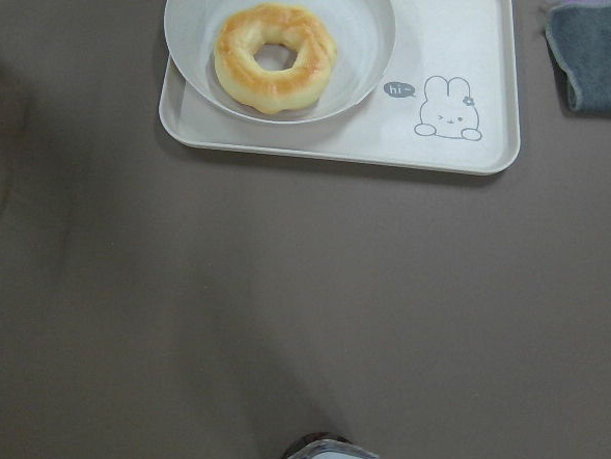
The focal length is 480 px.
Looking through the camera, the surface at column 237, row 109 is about forty-one centimetres away.
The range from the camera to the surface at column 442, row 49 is forty-five centimetres.
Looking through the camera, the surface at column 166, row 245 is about thirty-eight centimetres away.
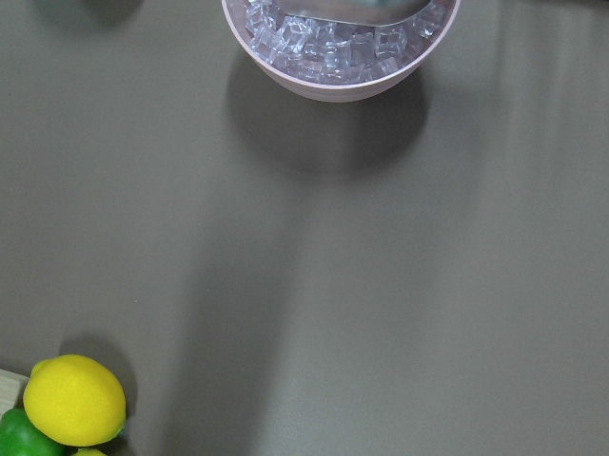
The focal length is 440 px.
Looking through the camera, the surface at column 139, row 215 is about forty-four centimetres away.
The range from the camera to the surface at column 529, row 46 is forty-four centimetres.
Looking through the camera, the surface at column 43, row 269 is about forty-three centimetres away.
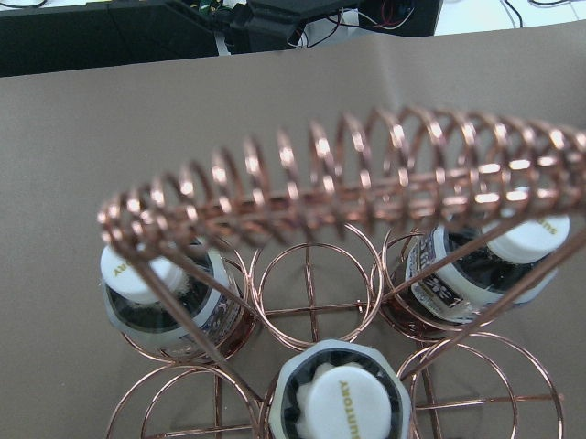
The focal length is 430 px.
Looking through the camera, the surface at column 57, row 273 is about forty centimetres away.
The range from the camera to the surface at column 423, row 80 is forty-eight centimetres.
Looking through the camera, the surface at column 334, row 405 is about sixteen centimetres away.
